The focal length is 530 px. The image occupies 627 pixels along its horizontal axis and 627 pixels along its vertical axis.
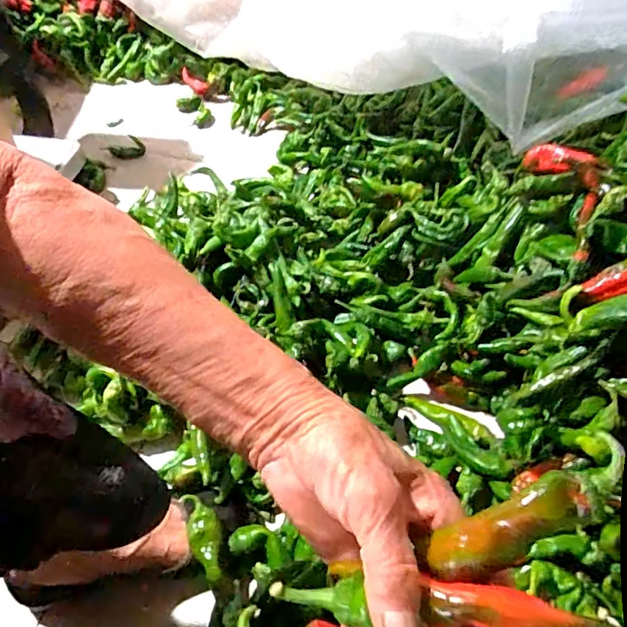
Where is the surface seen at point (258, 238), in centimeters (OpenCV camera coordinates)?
(-7.0, -9.5, 66.6)

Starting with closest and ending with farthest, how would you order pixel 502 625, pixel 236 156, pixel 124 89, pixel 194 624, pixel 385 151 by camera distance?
pixel 502 625 → pixel 194 624 → pixel 385 151 → pixel 236 156 → pixel 124 89

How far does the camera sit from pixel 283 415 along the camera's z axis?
26.2 centimetres

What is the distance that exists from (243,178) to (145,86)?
1.320ft

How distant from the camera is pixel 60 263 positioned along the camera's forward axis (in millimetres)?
272

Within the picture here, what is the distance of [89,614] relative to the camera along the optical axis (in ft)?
1.697

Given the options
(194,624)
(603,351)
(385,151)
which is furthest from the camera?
(385,151)

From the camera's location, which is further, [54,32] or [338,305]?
[54,32]

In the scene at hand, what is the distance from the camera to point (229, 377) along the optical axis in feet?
0.889

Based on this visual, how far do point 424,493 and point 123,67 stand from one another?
1.187 meters

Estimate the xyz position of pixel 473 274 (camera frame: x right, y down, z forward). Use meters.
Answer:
(0.195, -0.048, 0.643)

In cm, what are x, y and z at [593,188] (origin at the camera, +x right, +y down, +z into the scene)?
(29.5, -13.2, 55.6)

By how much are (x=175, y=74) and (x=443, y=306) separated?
2.680 feet

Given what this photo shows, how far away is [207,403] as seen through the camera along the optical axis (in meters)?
0.277

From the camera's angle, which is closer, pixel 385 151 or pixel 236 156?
pixel 385 151

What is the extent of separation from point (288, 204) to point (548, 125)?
0.356 m

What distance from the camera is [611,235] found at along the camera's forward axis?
20.55 inches

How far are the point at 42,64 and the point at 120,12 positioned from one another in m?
0.201

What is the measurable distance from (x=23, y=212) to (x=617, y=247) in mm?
508

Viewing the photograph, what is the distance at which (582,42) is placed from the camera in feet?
2.083

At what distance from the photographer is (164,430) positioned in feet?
2.001

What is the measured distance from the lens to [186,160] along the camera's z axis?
992mm

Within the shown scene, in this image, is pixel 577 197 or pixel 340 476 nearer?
pixel 340 476
